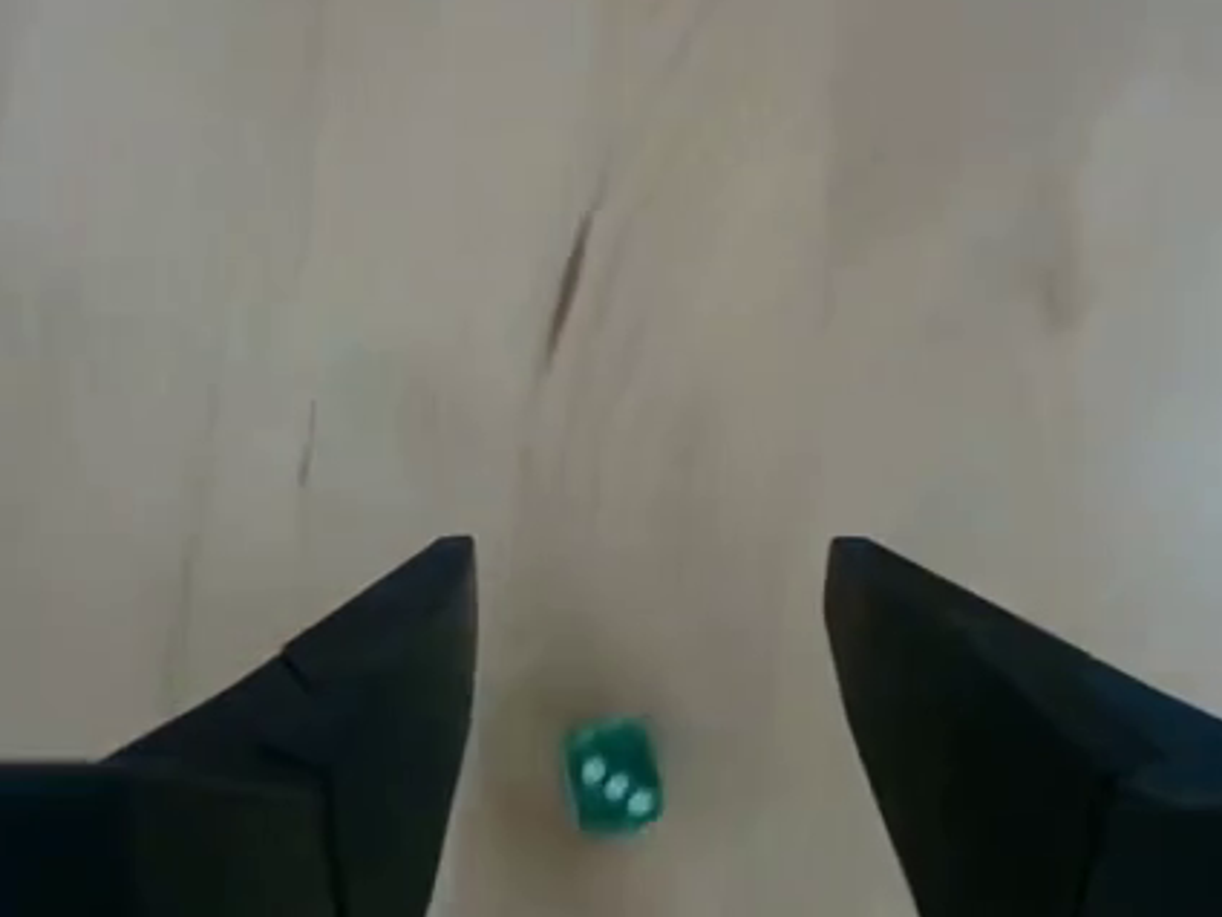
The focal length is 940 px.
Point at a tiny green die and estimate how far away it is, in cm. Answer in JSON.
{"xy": [612, 774], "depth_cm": 15.9}
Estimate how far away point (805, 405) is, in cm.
18.4
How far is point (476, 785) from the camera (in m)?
0.160
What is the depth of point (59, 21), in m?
0.168
